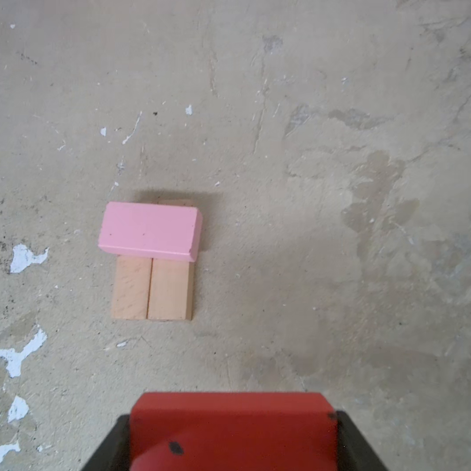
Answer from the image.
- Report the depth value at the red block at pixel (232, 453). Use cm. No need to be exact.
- 8 cm
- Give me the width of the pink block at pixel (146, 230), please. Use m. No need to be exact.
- 0.03 m
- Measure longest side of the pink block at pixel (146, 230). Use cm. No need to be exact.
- 6 cm
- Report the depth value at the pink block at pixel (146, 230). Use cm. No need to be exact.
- 18 cm
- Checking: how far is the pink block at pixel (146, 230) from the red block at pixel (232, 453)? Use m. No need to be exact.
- 0.13 m
